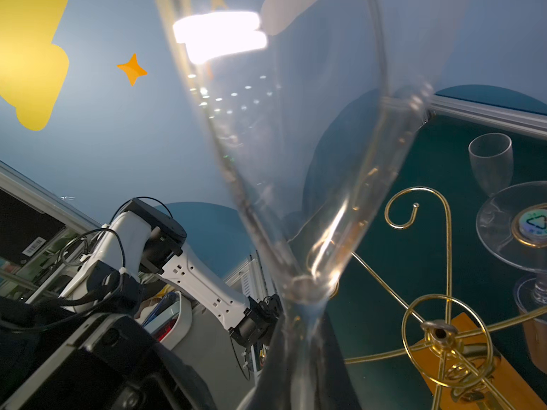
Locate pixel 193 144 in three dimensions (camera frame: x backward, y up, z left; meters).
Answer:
(-0.685, 0.162, 0.220)

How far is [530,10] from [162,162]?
0.86 meters

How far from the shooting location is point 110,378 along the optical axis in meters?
0.13

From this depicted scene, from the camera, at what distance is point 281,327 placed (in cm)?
8.6

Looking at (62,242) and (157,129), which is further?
(62,242)

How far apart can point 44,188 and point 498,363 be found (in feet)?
3.30

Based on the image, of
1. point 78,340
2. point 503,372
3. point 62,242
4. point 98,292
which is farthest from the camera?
point 62,242

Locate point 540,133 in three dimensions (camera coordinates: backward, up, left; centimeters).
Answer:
(-43.7, 13.8, -56.0)

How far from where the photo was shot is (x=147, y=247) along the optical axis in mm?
473

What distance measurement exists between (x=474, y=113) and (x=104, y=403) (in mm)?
806

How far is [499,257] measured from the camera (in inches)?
6.13

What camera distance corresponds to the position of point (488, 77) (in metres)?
0.51

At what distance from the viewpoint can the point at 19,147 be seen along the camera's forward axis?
2.004 feet

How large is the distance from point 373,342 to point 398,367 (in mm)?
58

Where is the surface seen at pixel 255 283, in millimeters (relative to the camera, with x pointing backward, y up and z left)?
(-808, -237, 55)

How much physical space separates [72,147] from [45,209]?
16.8 centimetres

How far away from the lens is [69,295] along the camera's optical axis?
0.28 m

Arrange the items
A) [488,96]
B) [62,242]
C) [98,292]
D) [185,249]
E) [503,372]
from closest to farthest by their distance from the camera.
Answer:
[98,292]
[503,372]
[185,249]
[488,96]
[62,242]

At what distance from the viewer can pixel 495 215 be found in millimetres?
170

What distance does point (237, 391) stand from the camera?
62.3 cm

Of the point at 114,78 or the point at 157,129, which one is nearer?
the point at 114,78

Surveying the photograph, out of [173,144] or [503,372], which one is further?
[173,144]

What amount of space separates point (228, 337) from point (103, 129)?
0.62 metres
